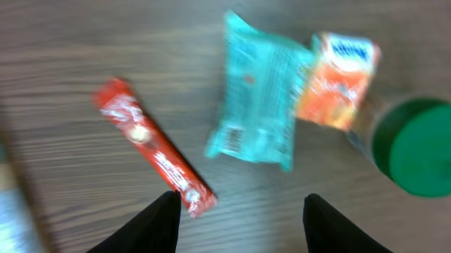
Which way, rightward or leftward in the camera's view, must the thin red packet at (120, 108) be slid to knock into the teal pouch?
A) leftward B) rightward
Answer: B)
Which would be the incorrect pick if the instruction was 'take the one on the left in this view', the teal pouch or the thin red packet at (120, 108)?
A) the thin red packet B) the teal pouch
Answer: B)
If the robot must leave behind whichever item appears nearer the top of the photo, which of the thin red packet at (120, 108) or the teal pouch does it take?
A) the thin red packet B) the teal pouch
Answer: A)
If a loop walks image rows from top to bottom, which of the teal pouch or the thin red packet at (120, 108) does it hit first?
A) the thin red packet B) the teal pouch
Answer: B)
